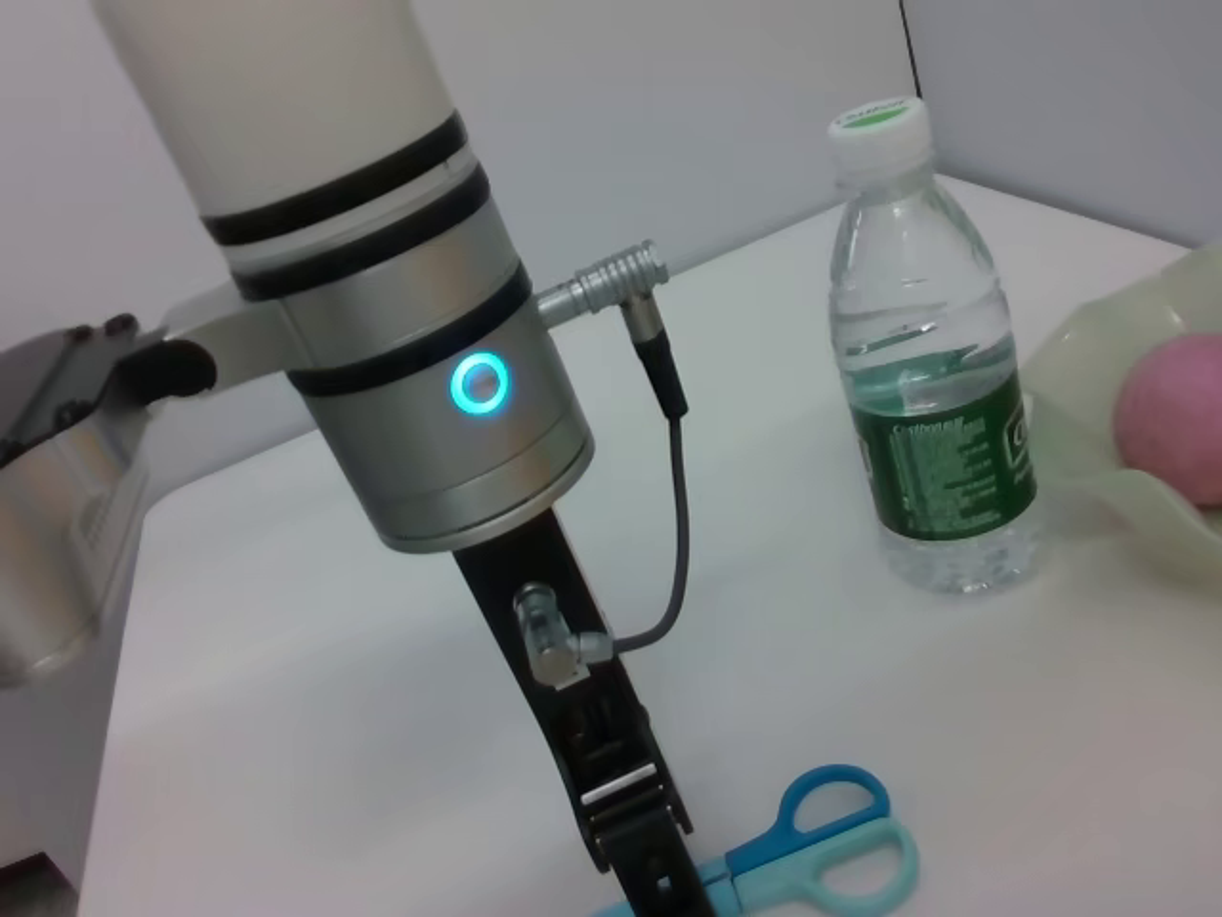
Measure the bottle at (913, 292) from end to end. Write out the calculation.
Real size: about 17.8 cm
Edges: (876, 103), (973, 592)
Apparent size = sqrt((973 - 876)^2 + (592 - 103)^2) = 499 px
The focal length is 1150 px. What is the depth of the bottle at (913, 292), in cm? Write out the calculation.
Depth = focal length * real size / apparent size = 1150 * 17.8 / 499 = 41.0 cm
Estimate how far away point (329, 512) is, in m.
0.67
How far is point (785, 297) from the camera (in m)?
0.73
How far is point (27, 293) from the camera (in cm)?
70.3
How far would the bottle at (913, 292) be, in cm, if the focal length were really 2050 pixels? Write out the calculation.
Depth = focal length * real size / apparent size = 2050 * 17.8 / 499 = 73.1 cm
